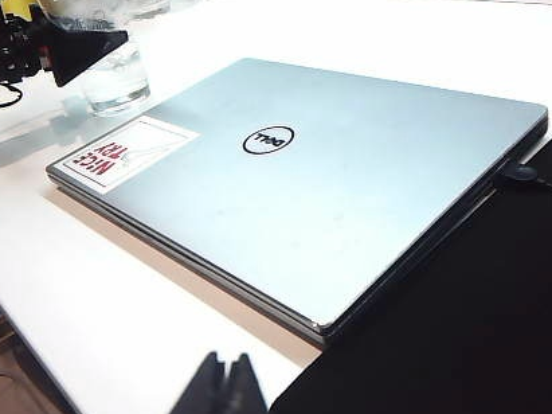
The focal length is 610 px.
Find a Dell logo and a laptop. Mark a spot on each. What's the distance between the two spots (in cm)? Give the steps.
Dell logo: pixel (269, 139), depth: about 45.3 cm
Laptop: pixel (301, 186), depth: about 38.8 cm
Difference across the image: about 3.8 cm
Depth difference = 45.3 - 38.8 = 6.5 cm
Straight-line distance = sqrt(difference across the image^2 + depth difference^2) = sqrt(3.8^2 + 6.5^2) = 7.5 cm
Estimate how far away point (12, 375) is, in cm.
140.2
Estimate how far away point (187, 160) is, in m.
0.456
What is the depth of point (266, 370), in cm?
29.2
